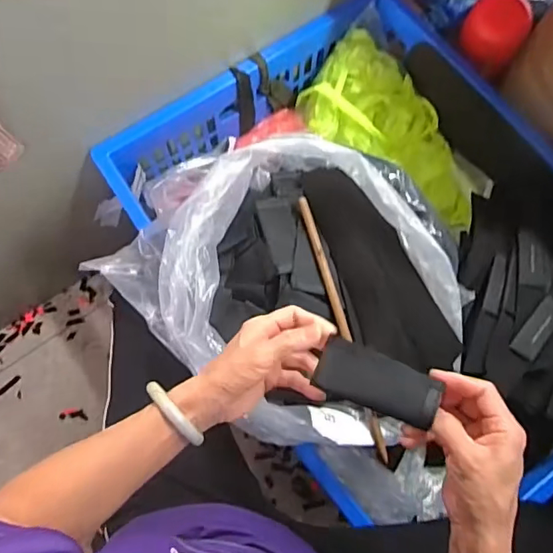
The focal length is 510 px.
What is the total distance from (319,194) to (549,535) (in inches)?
21.51

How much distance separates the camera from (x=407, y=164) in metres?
0.964

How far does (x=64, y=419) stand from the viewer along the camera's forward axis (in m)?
1.100

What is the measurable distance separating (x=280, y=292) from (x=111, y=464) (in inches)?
12.34

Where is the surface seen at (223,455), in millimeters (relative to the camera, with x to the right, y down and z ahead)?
(-66, 223, 635)

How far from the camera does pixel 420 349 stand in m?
0.627

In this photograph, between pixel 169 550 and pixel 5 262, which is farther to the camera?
pixel 5 262

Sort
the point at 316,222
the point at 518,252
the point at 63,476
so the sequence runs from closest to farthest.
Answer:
the point at 63,476, the point at 316,222, the point at 518,252

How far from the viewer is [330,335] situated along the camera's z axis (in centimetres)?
45.0

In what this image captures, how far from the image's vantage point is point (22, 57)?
3.346 feet

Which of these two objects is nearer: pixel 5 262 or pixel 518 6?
pixel 518 6

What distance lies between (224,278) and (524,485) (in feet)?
1.675

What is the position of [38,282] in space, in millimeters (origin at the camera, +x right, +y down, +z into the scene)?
(-562, 13, 1209)

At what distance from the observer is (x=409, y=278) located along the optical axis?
0.671m

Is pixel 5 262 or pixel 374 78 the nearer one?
pixel 374 78

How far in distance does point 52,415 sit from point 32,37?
2.568 feet

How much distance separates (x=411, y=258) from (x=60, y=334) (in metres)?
0.835

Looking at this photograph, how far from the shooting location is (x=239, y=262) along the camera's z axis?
2.231 feet

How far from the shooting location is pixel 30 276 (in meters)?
1.193

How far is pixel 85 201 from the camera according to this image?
1.200 meters

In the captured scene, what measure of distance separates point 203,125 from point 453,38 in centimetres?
49.8

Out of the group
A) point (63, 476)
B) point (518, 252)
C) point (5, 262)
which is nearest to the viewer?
point (63, 476)

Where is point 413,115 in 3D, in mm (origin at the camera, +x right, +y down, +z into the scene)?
(259, -304, 969)
